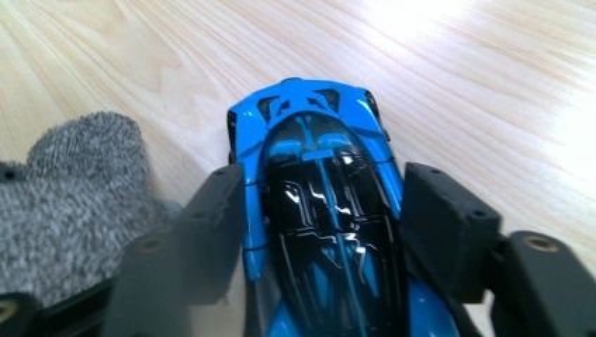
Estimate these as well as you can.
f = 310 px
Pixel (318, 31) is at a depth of 20.0 cm.
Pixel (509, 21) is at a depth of 19.7 cm.
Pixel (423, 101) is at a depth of 16.4 cm.
